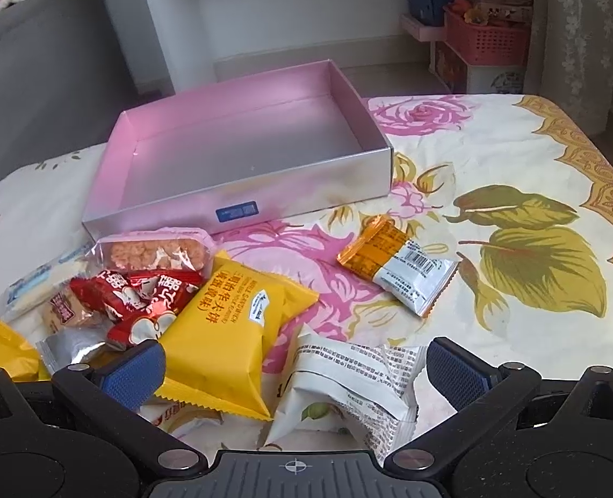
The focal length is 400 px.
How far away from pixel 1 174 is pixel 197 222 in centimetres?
52.1

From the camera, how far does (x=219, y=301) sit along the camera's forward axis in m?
0.20

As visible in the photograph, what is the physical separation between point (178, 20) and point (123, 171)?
2.157 ft

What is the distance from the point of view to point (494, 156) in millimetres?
339

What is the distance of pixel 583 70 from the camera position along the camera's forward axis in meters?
0.64

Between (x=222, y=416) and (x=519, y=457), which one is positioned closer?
(x=519, y=457)

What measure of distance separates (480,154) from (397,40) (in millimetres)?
989

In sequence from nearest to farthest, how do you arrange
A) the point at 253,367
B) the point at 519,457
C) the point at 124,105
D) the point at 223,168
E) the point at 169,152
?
the point at 519,457, the point at 253,367, the point at 223,168, the point at 169,152, the point at 124,105

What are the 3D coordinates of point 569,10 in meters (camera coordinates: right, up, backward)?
(0.513, 0.459, -0.549)

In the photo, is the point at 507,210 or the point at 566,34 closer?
the point at 507,210

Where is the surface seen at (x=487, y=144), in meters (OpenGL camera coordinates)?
(0.177, 0.101, -0.354)

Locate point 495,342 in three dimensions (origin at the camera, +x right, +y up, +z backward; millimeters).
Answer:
(116, -58, -223)

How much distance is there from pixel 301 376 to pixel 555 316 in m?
0.17

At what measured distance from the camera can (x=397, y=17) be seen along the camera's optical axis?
108.9cm

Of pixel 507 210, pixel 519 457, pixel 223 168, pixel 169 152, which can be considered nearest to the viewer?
pixel 519 457

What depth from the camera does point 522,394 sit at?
2.84 inches

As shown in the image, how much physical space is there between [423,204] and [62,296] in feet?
0.96

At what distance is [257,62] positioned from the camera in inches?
46.34

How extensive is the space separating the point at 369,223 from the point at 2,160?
64.6 centimetres

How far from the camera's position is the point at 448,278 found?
252 mm

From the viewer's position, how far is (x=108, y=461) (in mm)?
51

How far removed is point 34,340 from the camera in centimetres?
26.5

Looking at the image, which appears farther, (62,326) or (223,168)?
(223,168)
